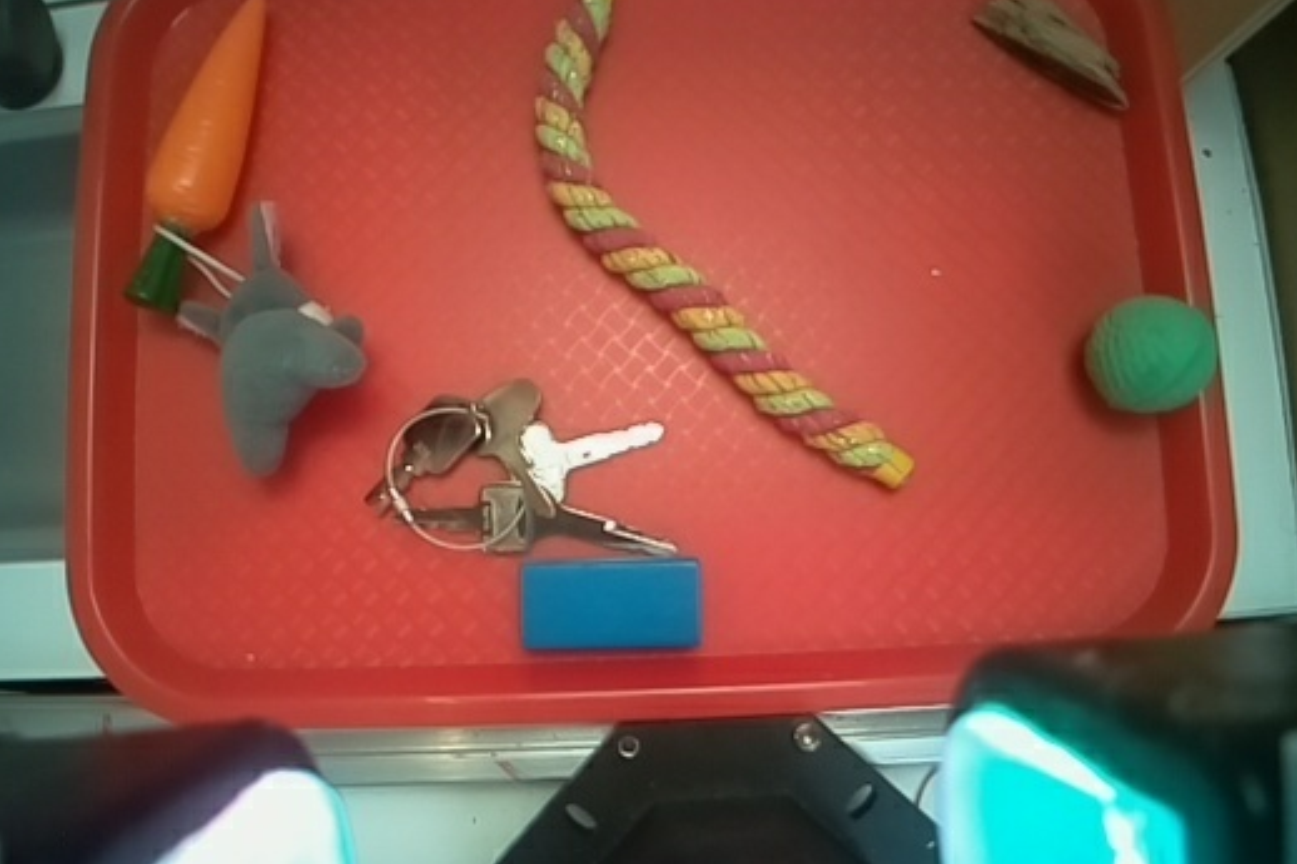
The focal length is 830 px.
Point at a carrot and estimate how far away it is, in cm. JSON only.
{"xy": [201, 154], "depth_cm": 27.8}
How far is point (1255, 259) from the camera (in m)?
0.311
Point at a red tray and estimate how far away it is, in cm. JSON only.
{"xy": [907, 206], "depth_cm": 30.4}
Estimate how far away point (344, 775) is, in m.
0.281
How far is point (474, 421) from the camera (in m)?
0.286
